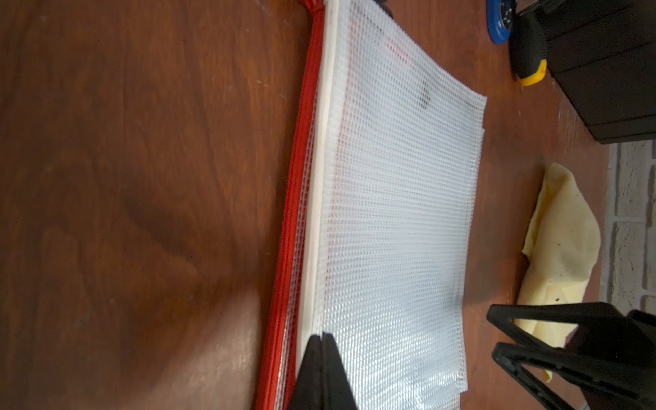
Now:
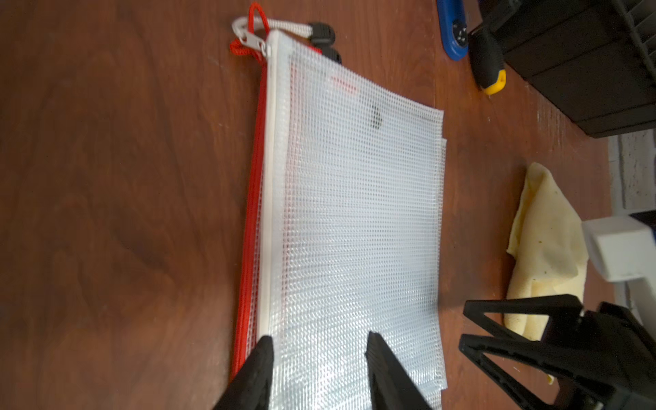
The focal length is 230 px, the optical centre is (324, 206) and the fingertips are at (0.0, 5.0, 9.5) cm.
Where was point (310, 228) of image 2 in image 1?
[355, 216]
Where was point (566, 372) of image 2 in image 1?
[628, 393]
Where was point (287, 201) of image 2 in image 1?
[336, 182]
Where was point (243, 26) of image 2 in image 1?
out of view
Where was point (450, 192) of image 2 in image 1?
[481, 186]
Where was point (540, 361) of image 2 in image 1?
[596, 379]
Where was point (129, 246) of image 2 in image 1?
[142, 223]
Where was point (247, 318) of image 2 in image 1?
[284, 317]
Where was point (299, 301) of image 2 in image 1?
[340, 299]
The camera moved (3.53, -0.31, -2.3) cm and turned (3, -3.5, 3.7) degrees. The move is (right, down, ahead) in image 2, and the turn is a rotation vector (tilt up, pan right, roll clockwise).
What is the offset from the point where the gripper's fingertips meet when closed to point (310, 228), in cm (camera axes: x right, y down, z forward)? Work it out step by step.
In image 1: (355, 216)
Lens distortion: small
With the camera's turn undone = (355, 216) rotated by (-3, 3.5, -3.7) degrees = (371, 226)
Parallax in x = 371 - 310 = 61 px
Pixels from centre = 371 - 324 = 47 px
Depth = (focal length × move right - pixels from centre × move ahead) / parallax = (230 × 3.53 - 47 × (-2.3)) / 61 = (811.9 - (-108.1)) / 61 = 920 / 61 = 15.1 cm
Right of the camera = (x - centre x) × depth / focal length = (310 - 324) × 15.1 / 230 = -0.9 cm
Down from the camera = (y - centre y) × depth / focal length = (228 - 206) × 15.1 / 230 = 1.4 cm
From the fingertips = (right, down, depth) - fingertips = (-0.9, 1.4, 15.1) - (0.0, 5.0, 9.5) = (-0.9, -3.6, 5.6) cm
Would the fingertips close on that exact spot? no
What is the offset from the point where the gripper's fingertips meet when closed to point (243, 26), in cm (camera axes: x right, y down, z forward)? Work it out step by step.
In image 1: out of view, so can't triangulate
Depth ≈ 14.3 cm
Right of the camera ≈ -5.1 cm
Down from the camera ≈ -10.5 cm
From the fingertips = (right, down, depth) - fingertips = (-5.1, -10.5, 14.3) - (0.0, 5.0, 9.5) = (-5.1, -15.5, 4.8) cm
Would the fingertips close on that exact spot? no
